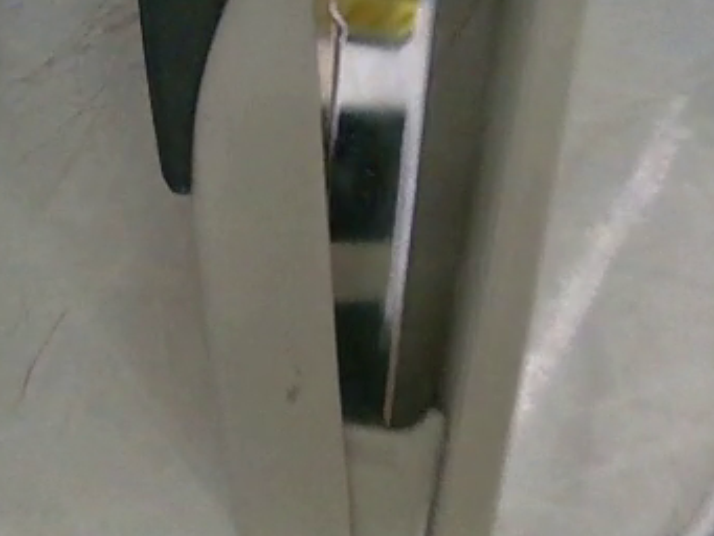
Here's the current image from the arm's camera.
Question: Can you tell me which is farther away, the point at (34, 493) or the silver stapler near (273, 331)?
Answer: Farther: the point at (34, 493)

Question: Length of the straight line joining the point at (601, 283) and the point at (235, 103)?
Answer: About 80mm apart.

Question: what is distance of the point at (287, 202) to the camera
Answer: About 124mm from the camera.

Question: If I'm looking through this camera, how far away is the point at (235, 103)?
Answer: Roughly 122mm from the viewpoint.

Question: Need the closer of the point at (522, 179) and the point at (1, 114) to the camera.
Answer: The point at (522, 179) is nearer the lens.

